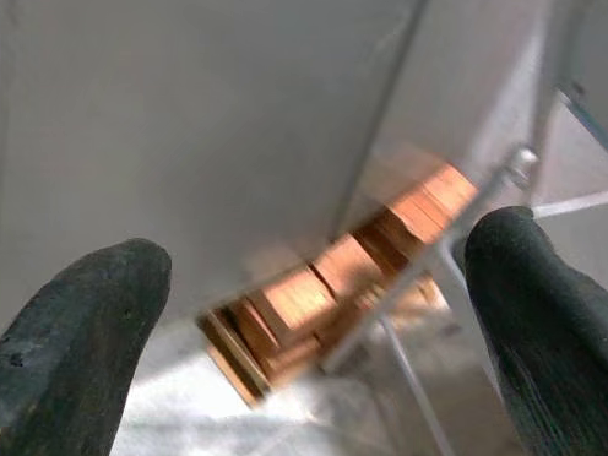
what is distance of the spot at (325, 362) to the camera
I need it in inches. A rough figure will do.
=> around 33 inches
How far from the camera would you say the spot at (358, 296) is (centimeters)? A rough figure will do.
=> around 79 centimeters
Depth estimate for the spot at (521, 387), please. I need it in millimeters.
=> around 81 millimeters
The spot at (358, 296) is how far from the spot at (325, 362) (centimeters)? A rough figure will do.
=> around 15 centimeters
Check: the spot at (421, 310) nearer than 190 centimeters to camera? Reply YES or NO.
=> YES
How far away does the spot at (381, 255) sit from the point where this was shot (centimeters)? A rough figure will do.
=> around 87 centimeters
